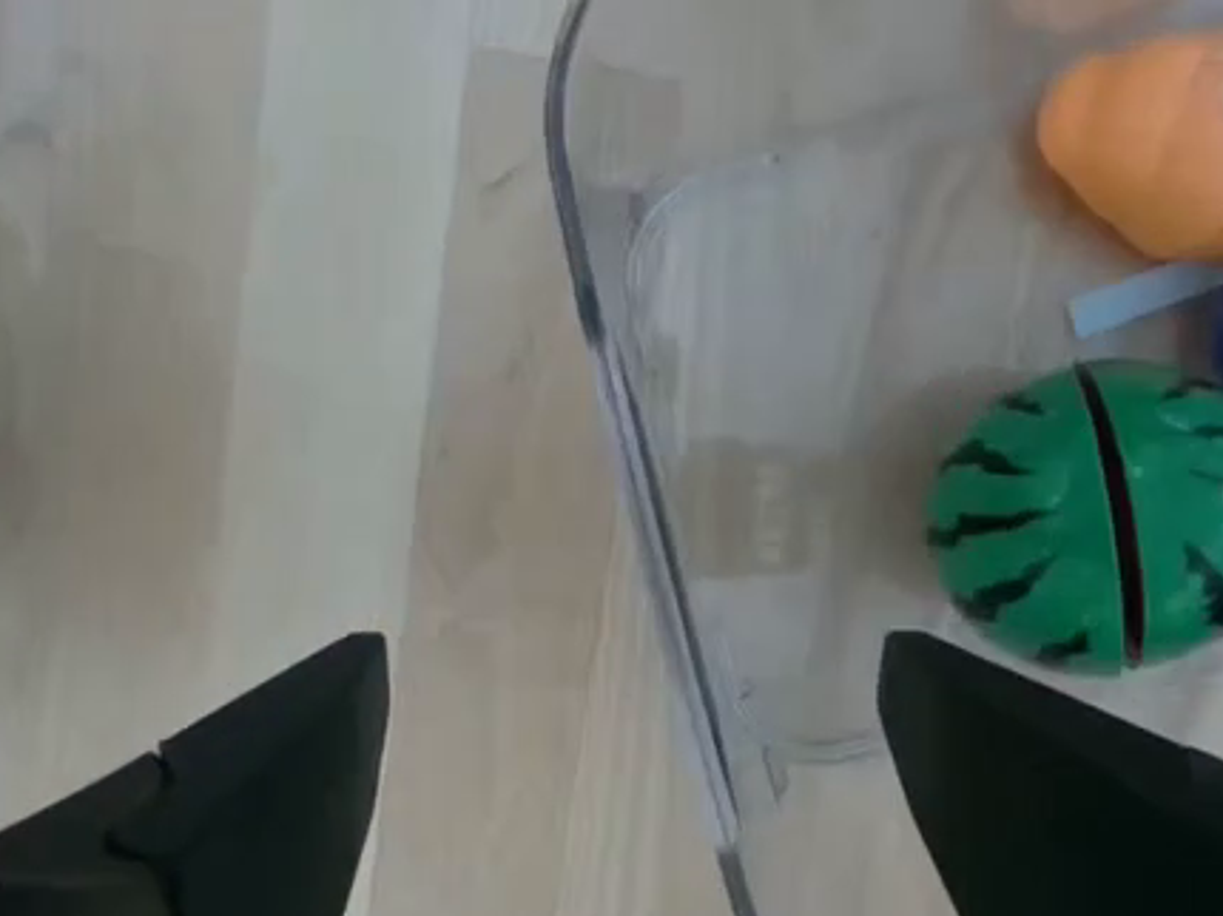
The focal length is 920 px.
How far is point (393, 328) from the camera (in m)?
0.216
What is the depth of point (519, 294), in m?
0.214
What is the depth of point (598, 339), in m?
0.215
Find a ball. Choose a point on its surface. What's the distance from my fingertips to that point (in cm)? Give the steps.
Where the fingertips would meet: pixel (644, 682), depth ≈ 11.0 cm
Ball: pixel (1110, 496), depth ≈ 16.2 cm
Ahead = object depth − fingertip depth = 16.2 − 11.0 = 5.2 cm
Right of the fingertips ≈ 8.8 cm
Down from the fingertips ≈ -2.3 cm
Straight-line distance = √(ahead² + right² + down²) = √(5.2² + 8.8² + (-2.3)²) = 10.5 cm
